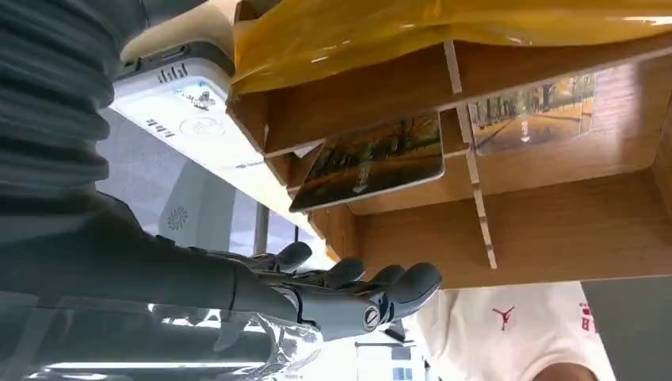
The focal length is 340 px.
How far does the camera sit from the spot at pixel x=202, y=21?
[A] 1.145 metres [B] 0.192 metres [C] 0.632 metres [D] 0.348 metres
B
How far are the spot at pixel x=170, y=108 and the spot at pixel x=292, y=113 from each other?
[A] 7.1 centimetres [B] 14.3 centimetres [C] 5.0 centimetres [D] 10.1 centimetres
D
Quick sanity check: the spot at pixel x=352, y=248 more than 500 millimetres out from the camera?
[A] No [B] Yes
A
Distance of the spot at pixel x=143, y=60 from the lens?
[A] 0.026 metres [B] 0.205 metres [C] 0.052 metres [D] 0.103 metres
B
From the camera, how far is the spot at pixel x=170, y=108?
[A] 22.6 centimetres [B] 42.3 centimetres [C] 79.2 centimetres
A
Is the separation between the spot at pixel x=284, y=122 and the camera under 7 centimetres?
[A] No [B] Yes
A
